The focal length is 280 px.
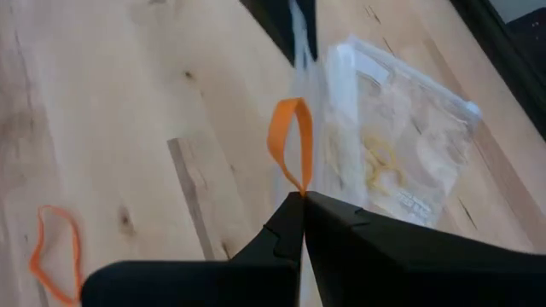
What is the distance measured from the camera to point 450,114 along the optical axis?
0.926 ft

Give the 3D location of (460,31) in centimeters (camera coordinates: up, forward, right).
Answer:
(14.3, 31.6, 21.5)

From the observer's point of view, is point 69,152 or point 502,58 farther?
point 502,58

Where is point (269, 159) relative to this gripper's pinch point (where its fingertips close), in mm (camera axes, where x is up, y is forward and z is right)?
(15, 142, -15)

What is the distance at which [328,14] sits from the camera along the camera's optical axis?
30.4 centimetres

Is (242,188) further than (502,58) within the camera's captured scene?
No

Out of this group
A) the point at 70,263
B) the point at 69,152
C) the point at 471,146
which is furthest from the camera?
the point at 471,146

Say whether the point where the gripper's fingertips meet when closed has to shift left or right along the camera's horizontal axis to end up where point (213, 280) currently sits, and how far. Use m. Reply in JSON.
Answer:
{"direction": "left", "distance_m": 0.018}

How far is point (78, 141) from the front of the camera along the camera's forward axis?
0.239m

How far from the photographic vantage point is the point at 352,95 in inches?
10.91

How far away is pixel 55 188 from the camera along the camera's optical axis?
0.226 metres

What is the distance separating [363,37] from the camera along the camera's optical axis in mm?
300

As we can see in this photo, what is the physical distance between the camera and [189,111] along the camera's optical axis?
0.842ft

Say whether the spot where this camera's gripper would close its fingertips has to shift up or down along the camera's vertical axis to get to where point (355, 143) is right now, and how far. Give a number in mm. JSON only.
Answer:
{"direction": "up", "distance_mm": 29}

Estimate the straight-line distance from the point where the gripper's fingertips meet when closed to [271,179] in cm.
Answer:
13.8

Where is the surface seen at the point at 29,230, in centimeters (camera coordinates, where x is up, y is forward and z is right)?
(-6.0, 21.6, -19.3)

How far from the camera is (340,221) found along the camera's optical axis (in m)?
0.072

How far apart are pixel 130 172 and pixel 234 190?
0.090 m

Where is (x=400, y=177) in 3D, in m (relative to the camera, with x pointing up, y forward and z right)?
(-0.021, 0.258, 0.118)

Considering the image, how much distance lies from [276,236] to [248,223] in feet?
0.558

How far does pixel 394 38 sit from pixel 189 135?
0.796ft

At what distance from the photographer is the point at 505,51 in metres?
0.298

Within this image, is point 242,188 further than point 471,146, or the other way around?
point 471,146

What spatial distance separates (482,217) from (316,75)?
207 mm

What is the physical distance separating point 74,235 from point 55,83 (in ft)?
0.463

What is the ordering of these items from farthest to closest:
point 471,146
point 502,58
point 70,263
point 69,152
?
point 502,58 > point 471,146 > point 69,152 > point 70,263
